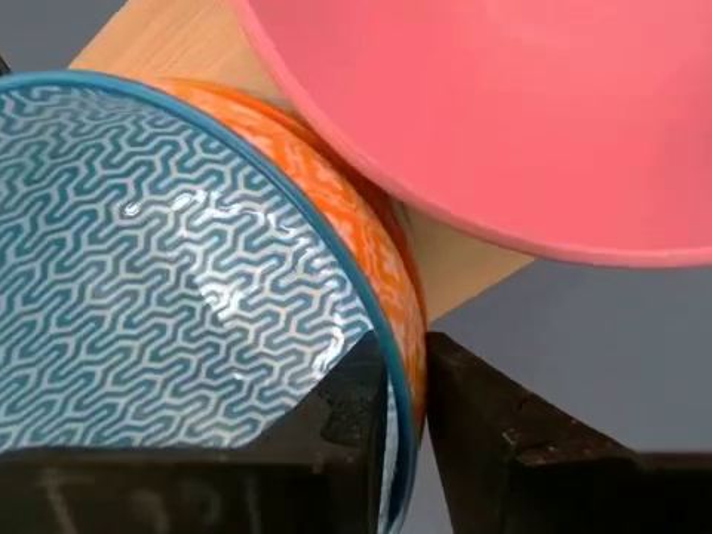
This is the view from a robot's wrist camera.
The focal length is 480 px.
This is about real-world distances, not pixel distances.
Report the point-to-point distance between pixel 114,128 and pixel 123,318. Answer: 0.054 meters
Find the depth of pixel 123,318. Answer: 0.136 meters
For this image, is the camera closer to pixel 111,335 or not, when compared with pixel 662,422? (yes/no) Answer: yes
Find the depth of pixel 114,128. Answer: 0.112 meters
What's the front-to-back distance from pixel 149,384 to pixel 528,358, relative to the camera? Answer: 0.231 meters
